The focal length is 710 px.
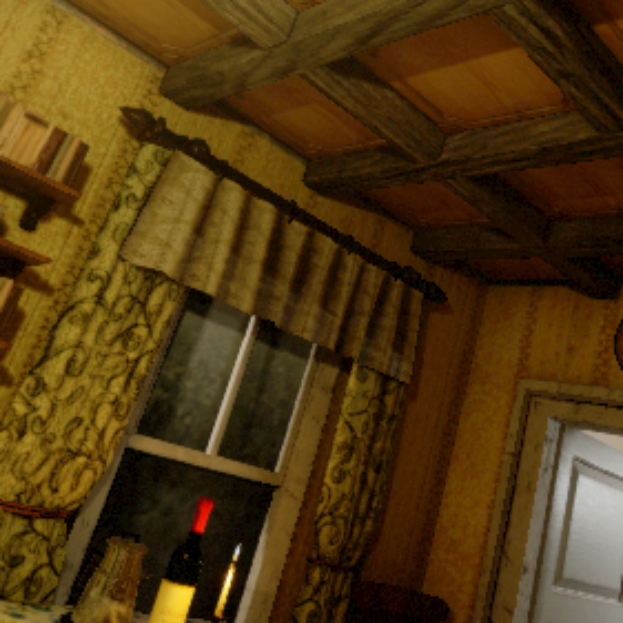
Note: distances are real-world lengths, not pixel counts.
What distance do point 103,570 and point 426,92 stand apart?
1.96 metres

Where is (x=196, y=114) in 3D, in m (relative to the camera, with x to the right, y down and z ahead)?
(-0.50, -0.89, 3.11)

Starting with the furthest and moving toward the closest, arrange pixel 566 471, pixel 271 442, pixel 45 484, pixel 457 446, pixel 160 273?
1. pixel 457 446
2. pixel 566 471
3. pixel 271 442
4. pixel 160 273
5. pixel 45 484

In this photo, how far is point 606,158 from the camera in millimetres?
2392

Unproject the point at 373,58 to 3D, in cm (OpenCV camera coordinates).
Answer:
(23, -92, 245)

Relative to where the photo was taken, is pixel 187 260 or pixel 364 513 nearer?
pixel 187 260

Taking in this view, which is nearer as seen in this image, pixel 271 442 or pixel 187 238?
pixel 187 238

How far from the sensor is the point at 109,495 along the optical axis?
3.04 meters

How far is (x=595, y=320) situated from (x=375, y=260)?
1.31 m

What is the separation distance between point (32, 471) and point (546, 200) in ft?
7.66

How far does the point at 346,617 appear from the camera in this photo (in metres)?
3.61

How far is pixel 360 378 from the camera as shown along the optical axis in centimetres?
359

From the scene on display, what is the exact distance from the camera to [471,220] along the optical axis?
3645 mm

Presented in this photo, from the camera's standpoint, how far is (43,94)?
2.70m

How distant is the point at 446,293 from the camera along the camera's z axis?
4242mm

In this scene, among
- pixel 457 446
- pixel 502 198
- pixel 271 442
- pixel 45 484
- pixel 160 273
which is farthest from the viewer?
pixel 457 446

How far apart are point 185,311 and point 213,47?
115 centimetres

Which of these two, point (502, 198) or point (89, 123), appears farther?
point (502, 198)

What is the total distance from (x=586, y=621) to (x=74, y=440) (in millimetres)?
3018

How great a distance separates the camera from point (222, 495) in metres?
3.38

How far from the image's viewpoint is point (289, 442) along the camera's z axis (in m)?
3.56

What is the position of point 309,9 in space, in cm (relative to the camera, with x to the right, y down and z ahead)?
(0, -102, 227)

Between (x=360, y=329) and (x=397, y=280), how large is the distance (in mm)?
379
